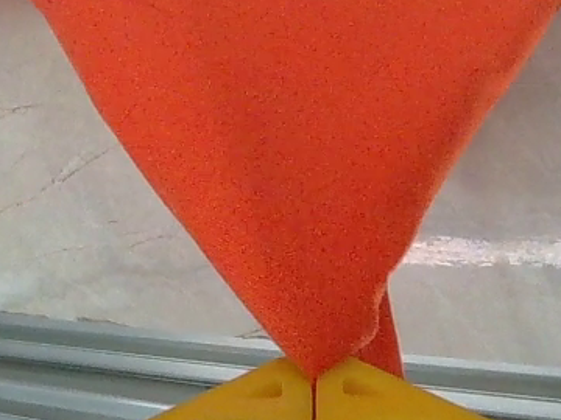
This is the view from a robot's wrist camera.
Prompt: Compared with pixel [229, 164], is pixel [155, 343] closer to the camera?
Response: nope

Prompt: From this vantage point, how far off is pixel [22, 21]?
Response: 9.2 inches

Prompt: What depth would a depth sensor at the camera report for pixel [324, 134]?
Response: 5.1 inches

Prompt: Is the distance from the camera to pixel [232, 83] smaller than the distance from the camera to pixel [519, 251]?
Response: yep

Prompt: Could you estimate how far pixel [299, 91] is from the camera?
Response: 5.5 inches

